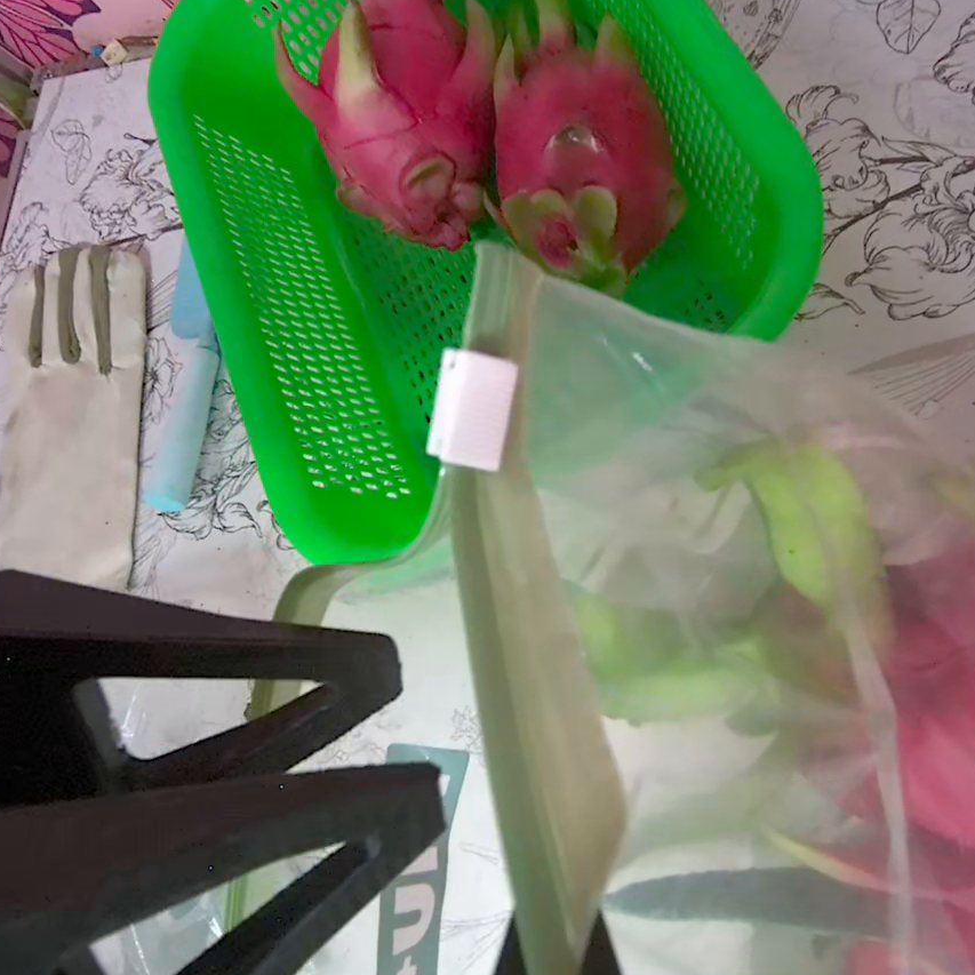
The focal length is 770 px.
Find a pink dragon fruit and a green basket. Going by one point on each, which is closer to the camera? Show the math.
Pink dragon fruit: pixel (590, 210), depth ≈ 33.5 cm
Green basket: pixel (338, 305), depth ≈ 46.5 cm
Compare the depths: 33.5 < 46.5
Answer: pink dragon fruit
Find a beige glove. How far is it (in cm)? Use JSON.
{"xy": [64, 514], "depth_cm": 53.8}
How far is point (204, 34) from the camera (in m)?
0.455
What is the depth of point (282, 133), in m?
0.499
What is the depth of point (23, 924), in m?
0.093
